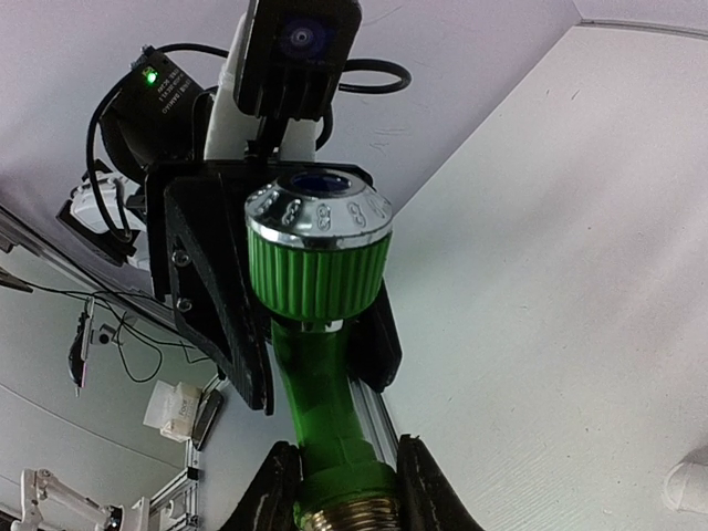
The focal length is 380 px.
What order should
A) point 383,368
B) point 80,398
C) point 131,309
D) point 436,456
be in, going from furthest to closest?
point 80,398 → point 131,309 → point 436,456 → point 383,368

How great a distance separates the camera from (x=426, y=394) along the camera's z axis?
0.427 metres

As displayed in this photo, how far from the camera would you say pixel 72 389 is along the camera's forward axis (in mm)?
1226

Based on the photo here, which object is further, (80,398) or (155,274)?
(80,398)

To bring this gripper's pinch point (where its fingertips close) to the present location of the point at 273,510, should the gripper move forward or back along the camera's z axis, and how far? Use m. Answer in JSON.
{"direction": "back", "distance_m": 0.032}

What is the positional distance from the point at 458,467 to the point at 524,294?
0.200 m

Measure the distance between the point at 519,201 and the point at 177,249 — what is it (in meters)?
0.458

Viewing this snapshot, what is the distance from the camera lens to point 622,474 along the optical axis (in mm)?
219

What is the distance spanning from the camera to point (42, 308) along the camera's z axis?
103.0cm

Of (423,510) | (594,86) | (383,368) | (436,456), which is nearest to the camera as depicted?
(423,510)

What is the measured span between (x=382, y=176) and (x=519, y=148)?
253 millimetres

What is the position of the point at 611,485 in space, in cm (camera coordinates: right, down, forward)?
(21.4, 17.7, 22.1)

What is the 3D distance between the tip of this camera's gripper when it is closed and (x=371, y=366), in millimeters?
31

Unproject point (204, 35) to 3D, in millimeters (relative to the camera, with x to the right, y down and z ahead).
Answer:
(-223, -361, 496)

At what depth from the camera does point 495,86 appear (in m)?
0.624

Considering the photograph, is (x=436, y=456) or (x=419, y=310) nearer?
(x=436, y=456)

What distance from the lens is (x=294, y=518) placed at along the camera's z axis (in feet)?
0.199

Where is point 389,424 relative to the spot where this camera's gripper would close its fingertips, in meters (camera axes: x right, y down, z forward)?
(0.052, 0.144, 0.347)

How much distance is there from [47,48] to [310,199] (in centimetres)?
69.1

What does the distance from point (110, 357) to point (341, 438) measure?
1440mm

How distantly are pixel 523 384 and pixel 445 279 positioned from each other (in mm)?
201

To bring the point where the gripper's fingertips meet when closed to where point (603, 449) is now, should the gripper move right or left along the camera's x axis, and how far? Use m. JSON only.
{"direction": "right", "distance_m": 0.213}

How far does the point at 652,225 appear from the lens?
30.3 cm

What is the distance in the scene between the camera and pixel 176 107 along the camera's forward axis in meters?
0.186

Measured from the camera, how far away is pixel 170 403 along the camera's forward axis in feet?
2.856

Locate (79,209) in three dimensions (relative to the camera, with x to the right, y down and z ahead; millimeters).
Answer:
(-311, -65, 367)

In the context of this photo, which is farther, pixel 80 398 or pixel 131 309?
pixel 80 398
